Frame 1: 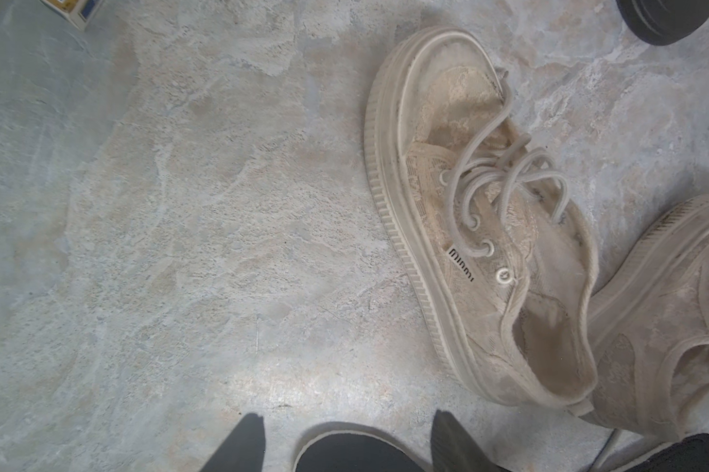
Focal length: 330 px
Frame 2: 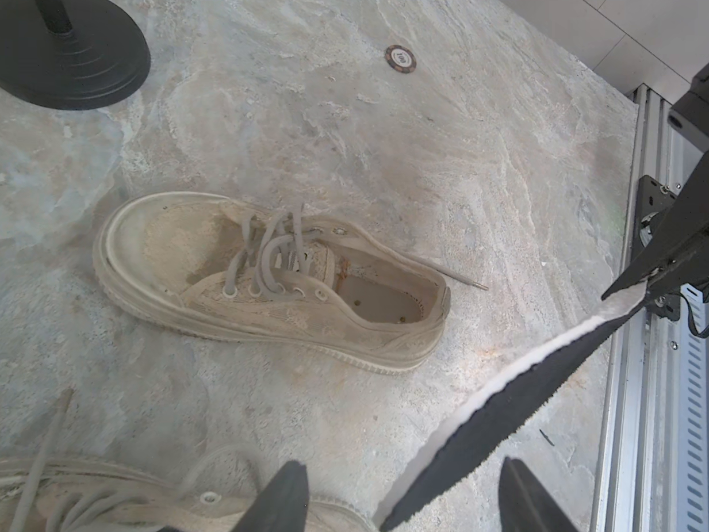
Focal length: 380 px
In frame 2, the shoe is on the left.
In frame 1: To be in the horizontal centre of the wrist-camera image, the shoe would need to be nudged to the left.
